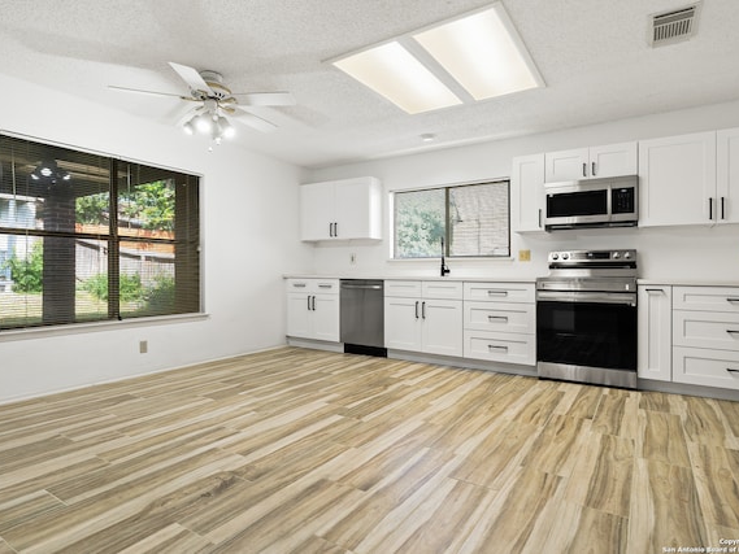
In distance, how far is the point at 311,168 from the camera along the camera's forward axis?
6.00m

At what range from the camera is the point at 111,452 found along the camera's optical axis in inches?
88.4

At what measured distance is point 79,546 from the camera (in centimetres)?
146

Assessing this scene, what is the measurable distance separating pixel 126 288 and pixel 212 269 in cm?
91

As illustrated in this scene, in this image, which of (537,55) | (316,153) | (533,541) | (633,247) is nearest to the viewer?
(533,541)

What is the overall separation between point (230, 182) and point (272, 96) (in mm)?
2049

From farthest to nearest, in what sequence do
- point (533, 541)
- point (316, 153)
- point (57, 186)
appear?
point (316, 153), point (57, 186), point (533, 541)

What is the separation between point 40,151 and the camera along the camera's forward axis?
132 inches

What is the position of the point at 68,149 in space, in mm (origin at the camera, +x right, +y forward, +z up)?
(-2555, 3513, 1079)

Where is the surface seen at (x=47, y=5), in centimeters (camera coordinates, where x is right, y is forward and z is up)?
(-178, 229, 150)

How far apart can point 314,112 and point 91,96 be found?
6.15 feet

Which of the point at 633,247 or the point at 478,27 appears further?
the point at 633,247

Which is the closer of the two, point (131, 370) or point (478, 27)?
point (478, 27)

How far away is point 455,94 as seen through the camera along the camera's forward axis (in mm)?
3420

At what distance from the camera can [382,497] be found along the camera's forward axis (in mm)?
1819

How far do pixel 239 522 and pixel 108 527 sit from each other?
0.49m

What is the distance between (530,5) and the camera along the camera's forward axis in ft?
7.72

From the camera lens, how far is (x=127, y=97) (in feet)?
11.6

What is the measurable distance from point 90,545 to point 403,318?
3.54 metres

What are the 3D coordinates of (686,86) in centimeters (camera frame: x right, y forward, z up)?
(249, 339, 150)

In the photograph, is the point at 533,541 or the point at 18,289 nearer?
the point at 533,541

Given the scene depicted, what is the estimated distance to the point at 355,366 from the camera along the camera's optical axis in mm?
4377

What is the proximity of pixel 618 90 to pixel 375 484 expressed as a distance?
137 inches
